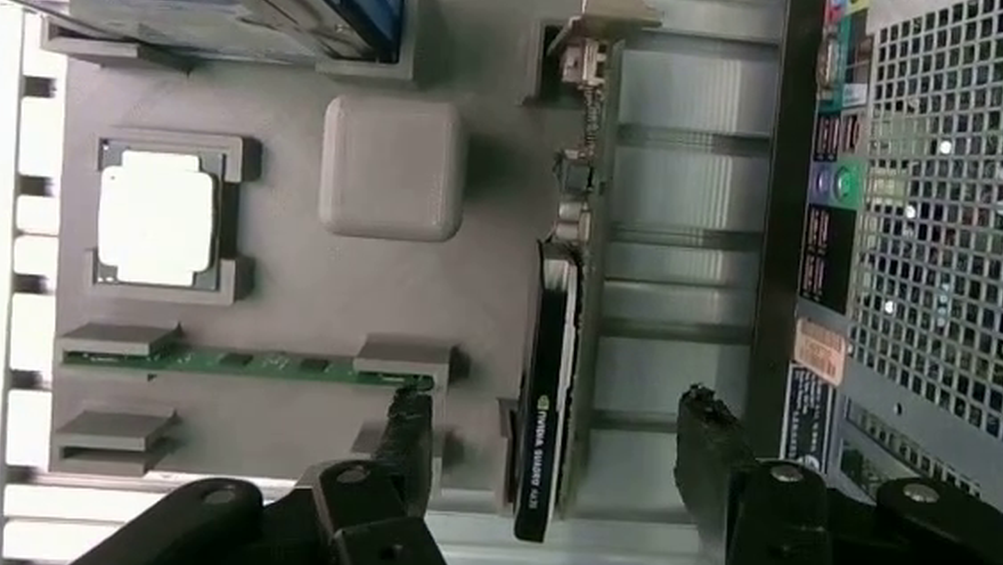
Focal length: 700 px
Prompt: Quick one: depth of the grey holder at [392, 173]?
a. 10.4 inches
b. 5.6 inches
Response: b

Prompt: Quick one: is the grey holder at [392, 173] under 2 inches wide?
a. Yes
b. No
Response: a

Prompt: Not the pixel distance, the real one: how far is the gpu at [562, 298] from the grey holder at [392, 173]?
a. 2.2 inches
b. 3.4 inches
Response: b

